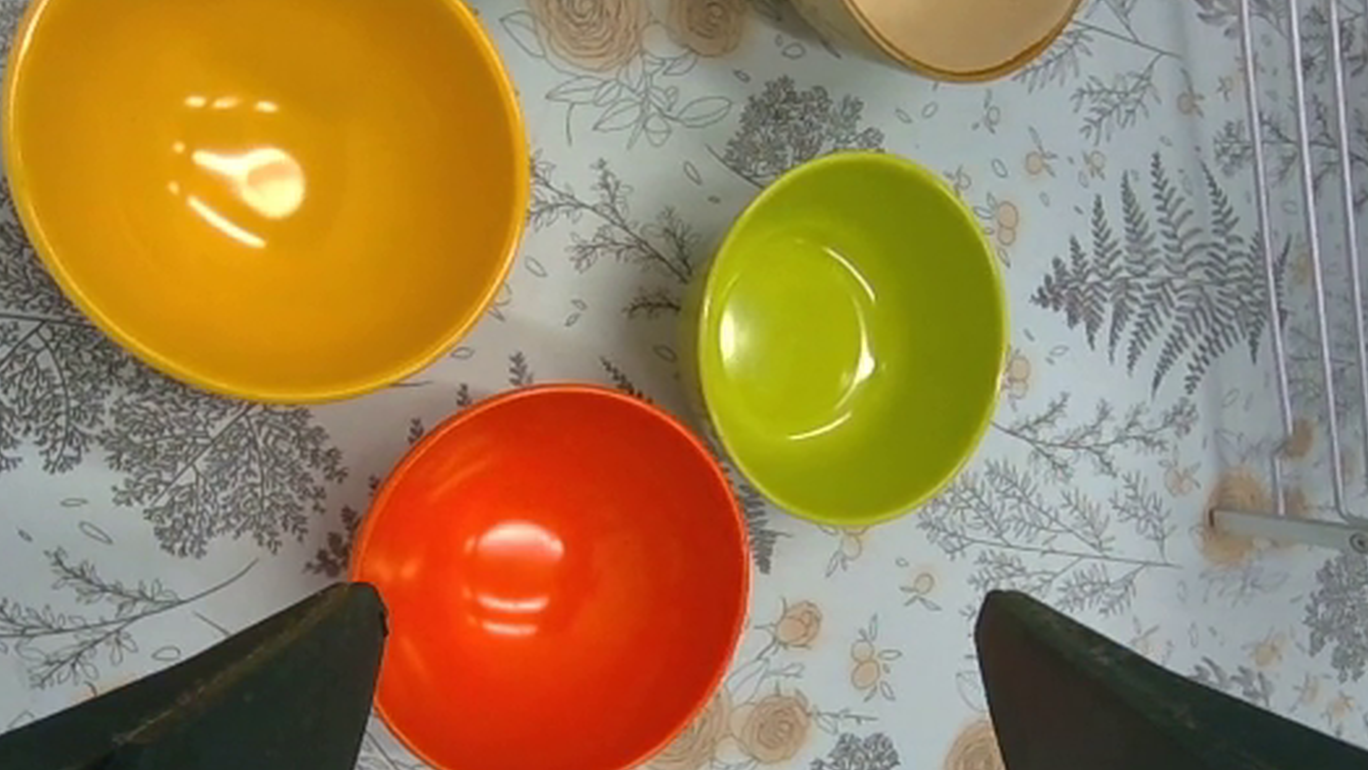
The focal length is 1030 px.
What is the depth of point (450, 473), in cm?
28.5
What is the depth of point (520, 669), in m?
0.304
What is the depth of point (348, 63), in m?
0.256
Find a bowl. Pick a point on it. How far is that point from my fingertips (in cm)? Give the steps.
Where the fingertips would meet: pixel (677, 611), depth ~ 14.9 cm
Bowl: pixel (270, 165), depth ~ 26.1 cm
Forward = object depth - fingertip depth = 26.1 - 14.9 = 11.2 cm
Right of the fingertips ~ -10.6 cm
Down from the fingertips ~ -10.1 cm
Distance = sqrt(forward**2 + right**2 + down**2) = sqrt(11.2**2 + (-10.6)**2 + (-10.1)**2) = 18.4 cm
